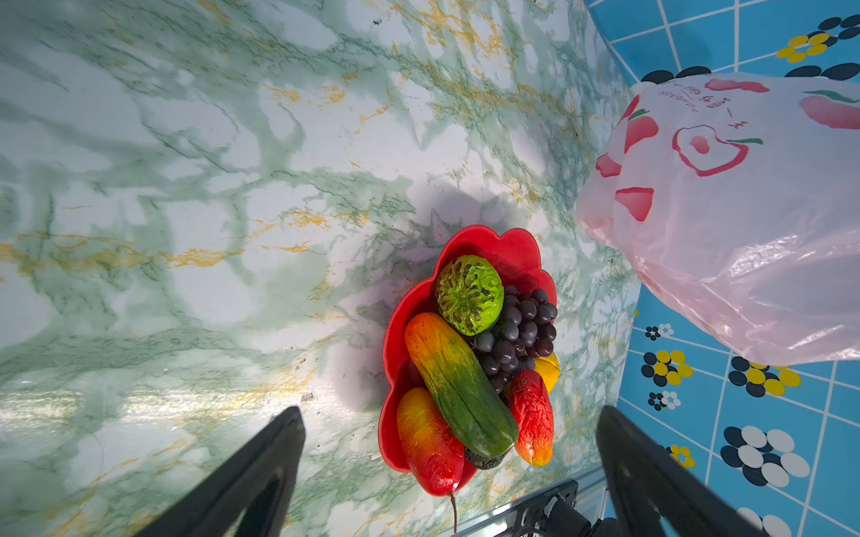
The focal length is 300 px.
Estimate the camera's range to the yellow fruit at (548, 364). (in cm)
34.1 cm
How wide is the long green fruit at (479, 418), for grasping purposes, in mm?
46 mm
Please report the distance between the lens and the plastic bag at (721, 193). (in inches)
9.1 in
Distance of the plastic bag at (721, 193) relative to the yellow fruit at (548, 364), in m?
0.217 m
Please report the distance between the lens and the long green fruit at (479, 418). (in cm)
24.0 cm
